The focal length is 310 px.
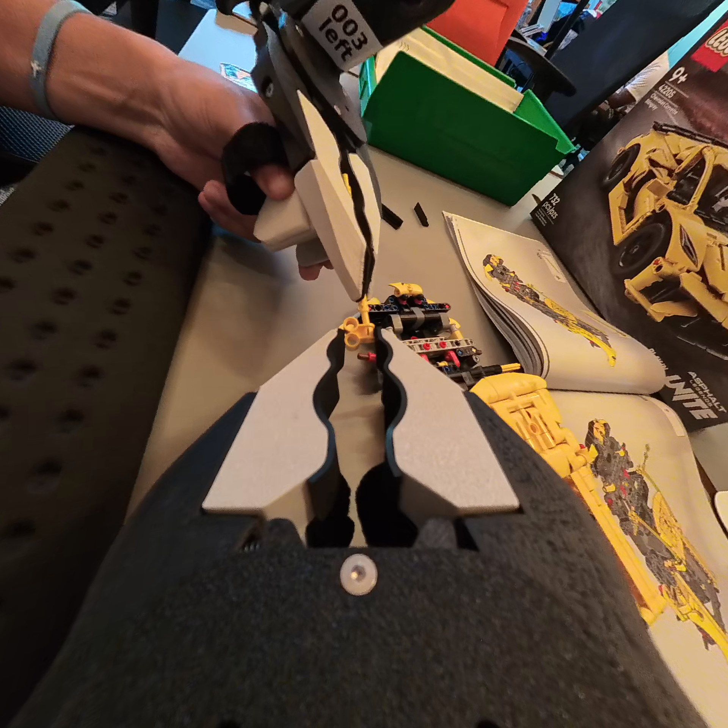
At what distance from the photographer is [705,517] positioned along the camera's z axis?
286 mm

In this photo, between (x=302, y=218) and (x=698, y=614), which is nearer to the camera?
(x=302, y=218)

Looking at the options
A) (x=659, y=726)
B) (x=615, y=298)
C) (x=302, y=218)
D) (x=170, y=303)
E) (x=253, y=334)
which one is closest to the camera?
(x=659, y=726)

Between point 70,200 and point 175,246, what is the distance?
5.9 cm

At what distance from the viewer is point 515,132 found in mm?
404

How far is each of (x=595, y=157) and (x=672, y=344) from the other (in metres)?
0.28

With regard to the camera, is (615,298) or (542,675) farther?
(615,298)

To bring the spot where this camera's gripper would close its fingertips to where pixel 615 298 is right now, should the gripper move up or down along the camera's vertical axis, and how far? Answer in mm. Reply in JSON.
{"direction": "up", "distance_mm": 72}

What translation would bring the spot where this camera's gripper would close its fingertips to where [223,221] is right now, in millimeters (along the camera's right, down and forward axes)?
(-95, -82, 56)

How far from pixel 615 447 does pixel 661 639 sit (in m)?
0.13

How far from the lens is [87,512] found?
0.12m

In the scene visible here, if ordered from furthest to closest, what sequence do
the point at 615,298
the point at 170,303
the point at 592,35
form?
the point at 592,35
the point at 615,298
the point at 170,303

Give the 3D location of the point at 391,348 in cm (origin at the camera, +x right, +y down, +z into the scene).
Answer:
(1.0, -0.6, 11.7)

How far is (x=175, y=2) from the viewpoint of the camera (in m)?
0.89

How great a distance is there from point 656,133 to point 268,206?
49.6cm

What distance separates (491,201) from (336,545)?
52.9 cm

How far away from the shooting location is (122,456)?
5.43 inches

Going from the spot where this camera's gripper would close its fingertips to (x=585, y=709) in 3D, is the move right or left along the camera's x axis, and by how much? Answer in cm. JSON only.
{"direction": "right", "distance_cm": 2.8}

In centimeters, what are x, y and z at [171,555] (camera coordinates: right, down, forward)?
(-3.5, 3.5, 5.6)

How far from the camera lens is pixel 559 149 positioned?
1.461 ft

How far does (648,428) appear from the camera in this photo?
292 mm

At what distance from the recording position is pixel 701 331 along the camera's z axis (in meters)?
0.34

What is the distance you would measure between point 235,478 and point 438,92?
0.47 meters

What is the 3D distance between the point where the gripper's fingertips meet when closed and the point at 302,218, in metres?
0.06

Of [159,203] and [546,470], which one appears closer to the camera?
[546,470]

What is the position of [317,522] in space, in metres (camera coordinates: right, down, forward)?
(-0.025, 0.086, 0.165)

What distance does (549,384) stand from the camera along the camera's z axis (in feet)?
0.89
